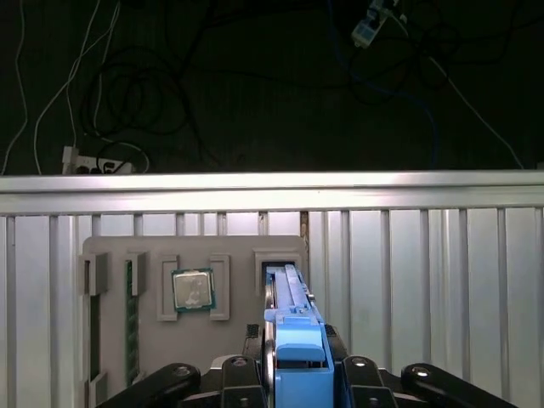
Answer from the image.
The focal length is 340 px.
Input: Camera-wise, the point at 129,238 or the disk at 291,307, which is closer?
Output: the disk at 291,307
Input: How far does the disk at 291,307 sit from the point at 306,69? In inches, please.
Output: approximately 45.2 inches
Input: Quick one: depth of the point at 306,69? In inches, please.
Output: approximately 46.1 inches
Input: Find the depth of the point at 405,16. In inches, please.
Output: approximately 46.4 inches
Input: If I'm looking through this camera, how far away is the point at 230,76? In inches, please.
Output: approximately 45.7 inches
Input: If I'm looking through this camera, how far away is the point at 380,179? In inches, please.
Output: approximately 13.0 inches
Input: distance camera the point at 384,197
In inches, please.
Output: approximately 13.1 inches
